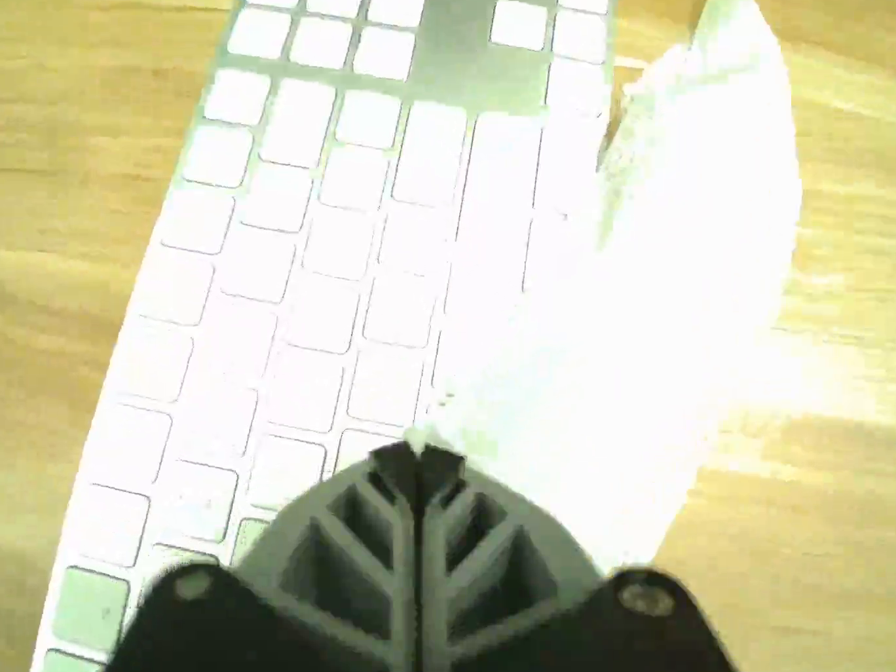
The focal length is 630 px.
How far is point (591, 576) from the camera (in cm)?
8.3
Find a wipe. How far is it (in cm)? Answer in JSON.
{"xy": [596, 395], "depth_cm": 15.1}
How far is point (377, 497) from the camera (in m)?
0.103
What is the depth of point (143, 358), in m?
0.152
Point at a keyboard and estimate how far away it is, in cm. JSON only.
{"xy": [392, 143], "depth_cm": 17.3}
